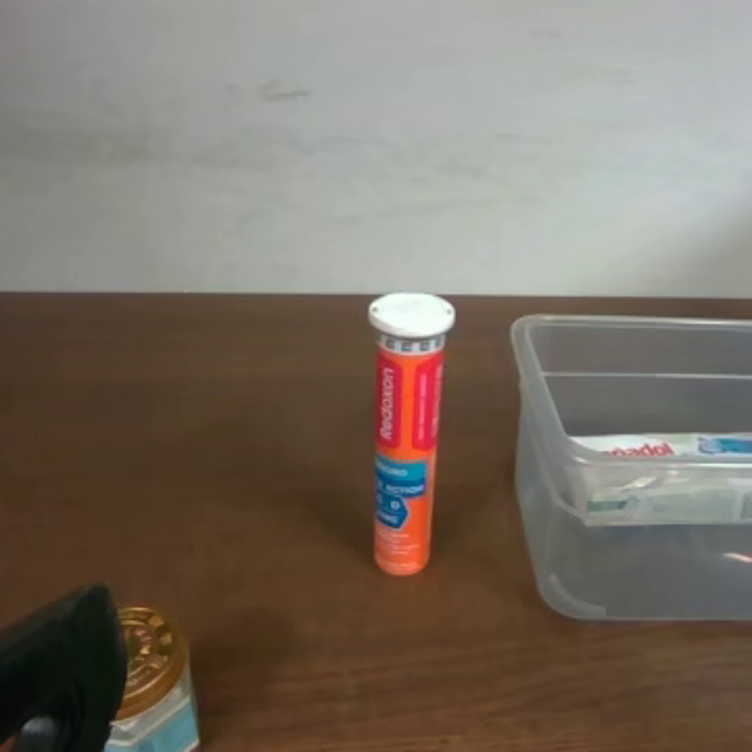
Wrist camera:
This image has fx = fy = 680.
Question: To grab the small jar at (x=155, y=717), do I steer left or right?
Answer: Left

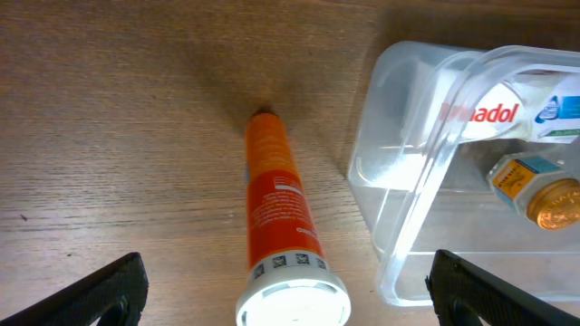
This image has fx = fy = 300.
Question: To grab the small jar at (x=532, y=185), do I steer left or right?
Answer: Right

